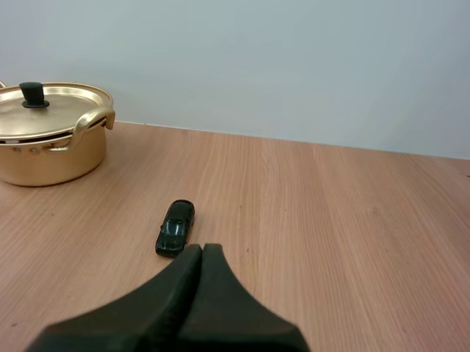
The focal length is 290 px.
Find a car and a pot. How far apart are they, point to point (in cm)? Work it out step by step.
Car: pixel (175, 228), depth ~ 27.6 cm
Pot: pixel (48, 140), depth ~ 29.2 cm
Gap in the image plane ~ 16.3 cm
Depth gap = 29.2 - 27.6 = 1.6 cm
Distance = sqrt(gap in the image plane**2 + depth gap**2) = sqrt(16.3**2 + 1.6**2) = 16.4 cm
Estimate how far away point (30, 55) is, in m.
0.44
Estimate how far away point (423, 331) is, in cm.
22.9
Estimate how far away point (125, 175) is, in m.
0.37
